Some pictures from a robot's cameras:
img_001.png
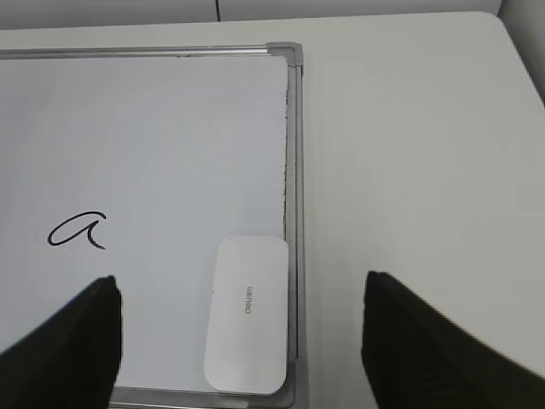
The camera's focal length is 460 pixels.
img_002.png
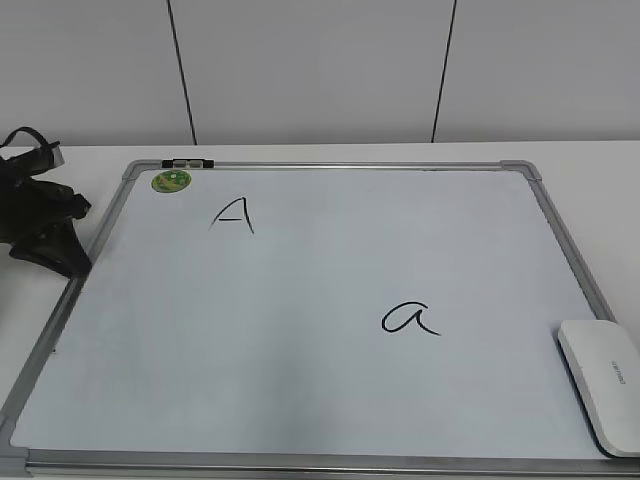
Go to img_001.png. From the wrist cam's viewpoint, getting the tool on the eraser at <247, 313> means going down.
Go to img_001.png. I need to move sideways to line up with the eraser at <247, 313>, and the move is 9 mm right.
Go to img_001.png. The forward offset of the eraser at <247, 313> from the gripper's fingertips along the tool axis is 186 mm.
